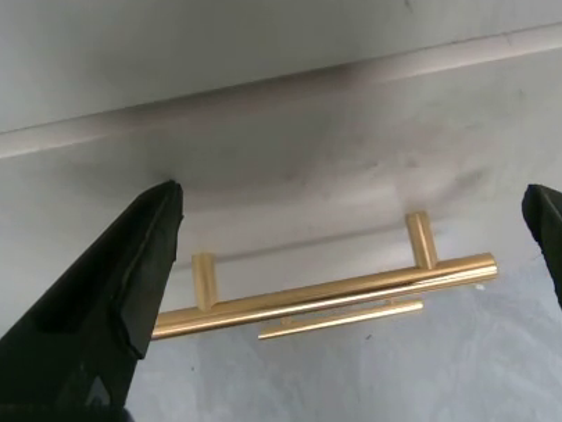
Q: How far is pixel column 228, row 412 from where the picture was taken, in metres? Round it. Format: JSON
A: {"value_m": 0.62}
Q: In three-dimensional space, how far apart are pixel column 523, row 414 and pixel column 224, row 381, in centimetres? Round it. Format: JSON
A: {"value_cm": 40}
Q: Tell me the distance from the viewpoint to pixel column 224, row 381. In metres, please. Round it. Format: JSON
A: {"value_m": 0.64}
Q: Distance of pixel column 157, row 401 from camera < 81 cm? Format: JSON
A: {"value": true}
